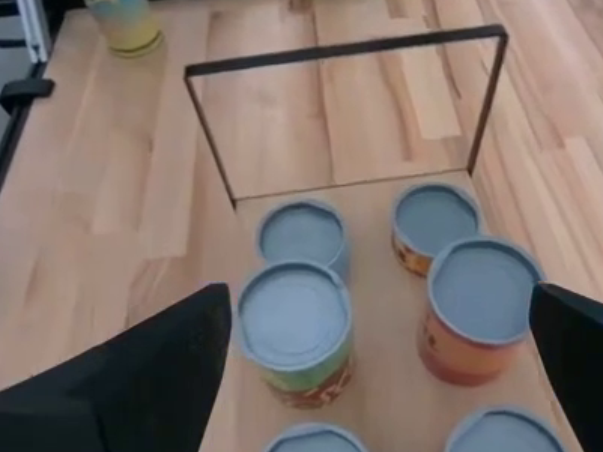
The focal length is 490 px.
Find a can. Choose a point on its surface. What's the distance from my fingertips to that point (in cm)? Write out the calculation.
Where the fingertips would meet: pixel (389, 301), depth ≈ 10.9 cm
Can: pixel (484, 277), depth ≈ 27.2 cm
Ahead = object depth - fingertip depth = 27.2 - 10.9 = 16.3 cm
Right of the fingertips ≈ 6.9 cm
Down from the fingertips ≈ 1.5 cm
Total distance = √(ahead² + right² + down²) = √(16.3² + 6.9² + 1.5²) = 17.8 cm
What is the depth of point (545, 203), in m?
0.442
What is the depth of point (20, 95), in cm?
55.4
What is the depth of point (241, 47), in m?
0.591
